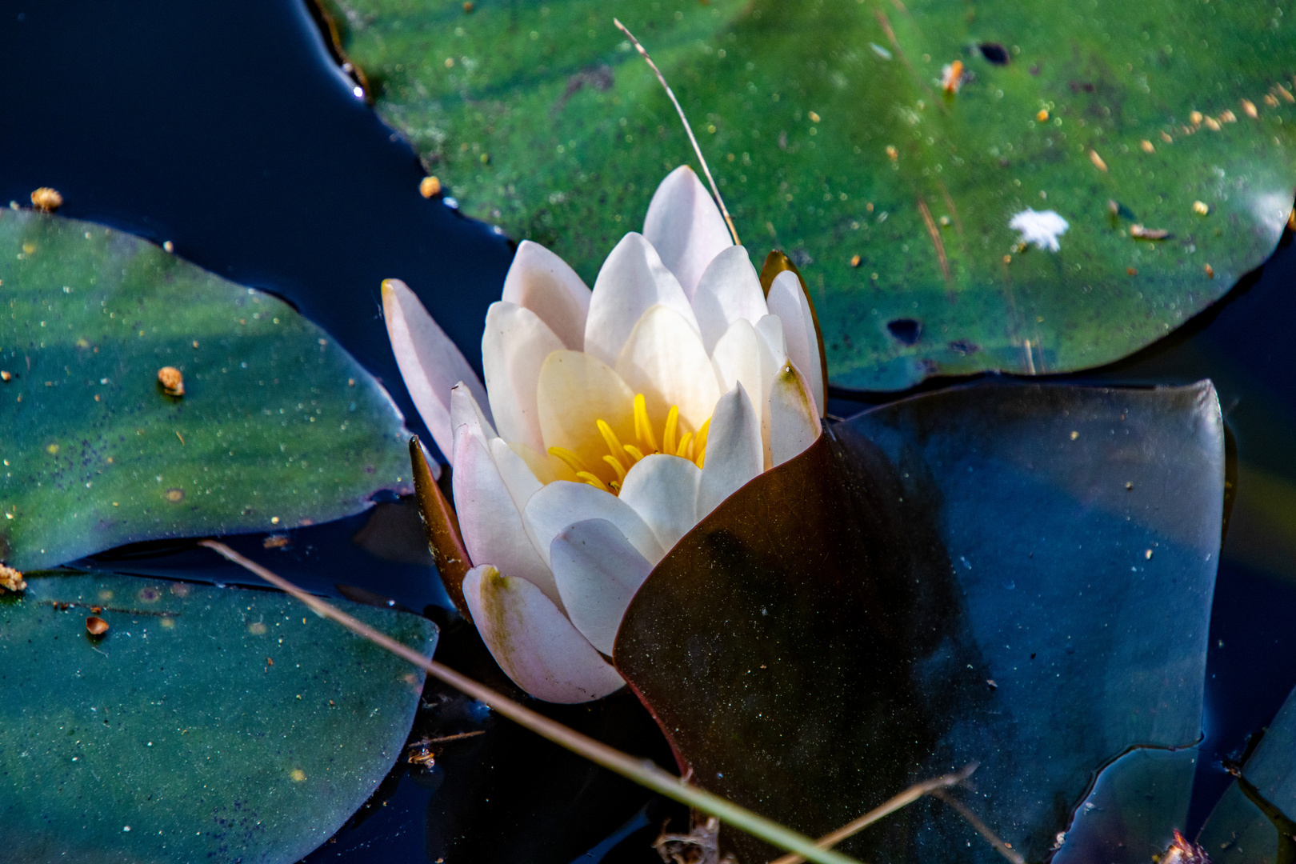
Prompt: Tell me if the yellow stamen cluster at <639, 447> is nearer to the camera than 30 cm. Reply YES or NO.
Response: YES.

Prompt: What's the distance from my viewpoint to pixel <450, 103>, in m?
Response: Approximately 0.269 m.

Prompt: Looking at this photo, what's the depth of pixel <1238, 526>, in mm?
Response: Approximately 229 mm.

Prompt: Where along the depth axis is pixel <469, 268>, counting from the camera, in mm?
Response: Approximately 266 mm.

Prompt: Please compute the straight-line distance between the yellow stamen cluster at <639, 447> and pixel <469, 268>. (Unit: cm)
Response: Approximately 8.5 cm.

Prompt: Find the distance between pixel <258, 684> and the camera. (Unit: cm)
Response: Approximately 20.2 cm.

